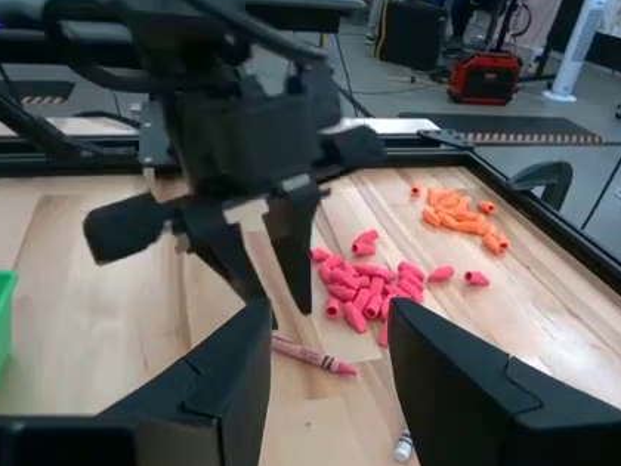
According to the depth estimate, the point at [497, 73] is 3.59 meters from the camera.
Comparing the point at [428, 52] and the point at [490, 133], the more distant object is the point at [428, 52].
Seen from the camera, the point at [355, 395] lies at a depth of 0.32 meters.
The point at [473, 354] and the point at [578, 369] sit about 0.34 meters from each other.
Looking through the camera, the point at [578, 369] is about 0.36 meters away.
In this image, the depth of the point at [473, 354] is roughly 0.08 meters.
